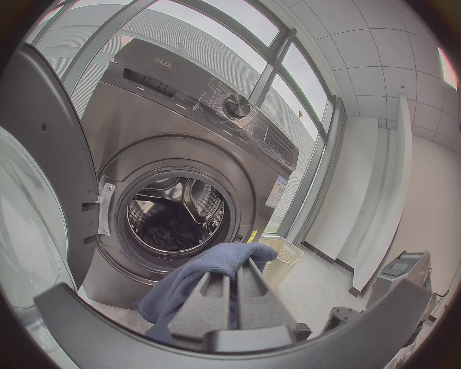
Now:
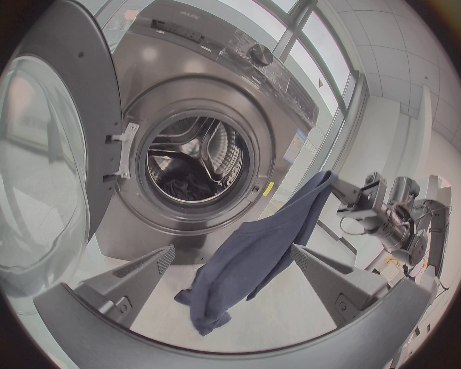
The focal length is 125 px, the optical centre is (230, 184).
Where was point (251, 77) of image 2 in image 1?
[227, 133]
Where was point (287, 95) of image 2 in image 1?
[265, 144]
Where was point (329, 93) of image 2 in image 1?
[309, 121]
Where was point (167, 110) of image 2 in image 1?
[143, 171]
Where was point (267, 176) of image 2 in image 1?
[250, 225]
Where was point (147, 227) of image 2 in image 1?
[130, 278]
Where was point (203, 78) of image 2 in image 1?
[178, 137]
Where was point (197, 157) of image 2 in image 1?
[180, 201]
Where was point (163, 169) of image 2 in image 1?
[146, 211]
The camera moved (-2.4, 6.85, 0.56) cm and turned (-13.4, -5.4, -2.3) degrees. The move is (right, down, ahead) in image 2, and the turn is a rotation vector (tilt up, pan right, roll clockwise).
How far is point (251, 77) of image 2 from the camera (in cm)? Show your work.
In image 1: (227, 133)
Lens distortion: too large to triangulate
Depth ≈ 23.2 cm
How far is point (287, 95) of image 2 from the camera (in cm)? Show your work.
In image 1: (265, 144)
Lens distortion: too large to triangulate
Depth ≈ 27.5 cm
